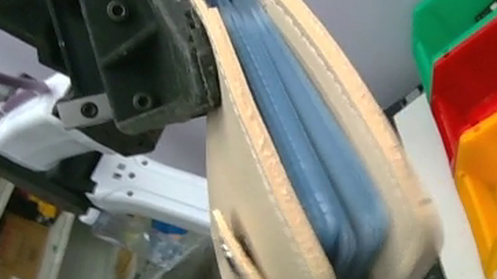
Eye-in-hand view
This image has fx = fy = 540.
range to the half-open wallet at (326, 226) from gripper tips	6.5 cm.
